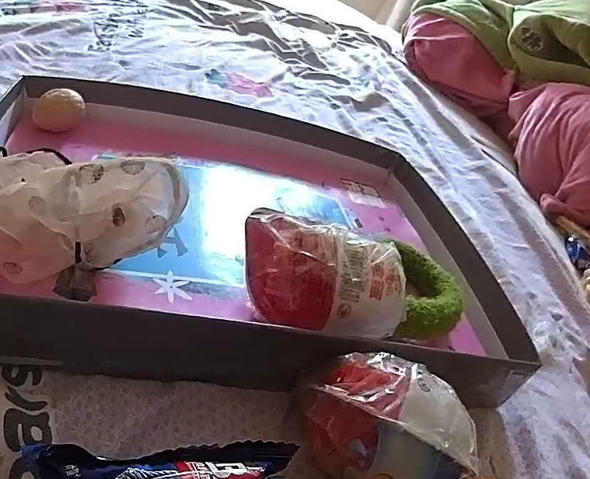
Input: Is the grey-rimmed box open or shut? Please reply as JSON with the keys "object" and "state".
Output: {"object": "grey-rimmed box", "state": "open"}
Input: Tell me the distance between the spot at x=521, y=286 and the grey cardboard tray at x=98, y=345. Give it in cm. Reply in plain English.
Output: I get 36.6 centimetres.
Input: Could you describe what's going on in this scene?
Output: A shallow box with dark grey sides and a pink and blue base sits on a patterned, light-coloured sheet, holding a few items such as a roundish tan object and a red item in clear plastic with a fuzzy green loop. More packaged things lie in front of it, including a shiny dark blue wrapper. Pink and green fabric is bunched up at the upper right.
Input: How far is the grey cardboard tray at x=98, y=345 from where the picture was taken, in cm? Reply in plain English.
Output: Approximately 15.3 centimetres.
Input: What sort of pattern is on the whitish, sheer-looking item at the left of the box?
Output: It has scattered round spots on it, like polka dots.
Input: So how far away from us is the spot at x=363, y=256 in this picture, in cm? Reply in plain English.
Output: I'd say 19.3 centimetres.
Input: How much farther into the scene does the spot at x=298, y=205 lie than the spot at x=193, y=343, in cm? Reply in plain English.
Output: Roughly 15.5 centimetres.
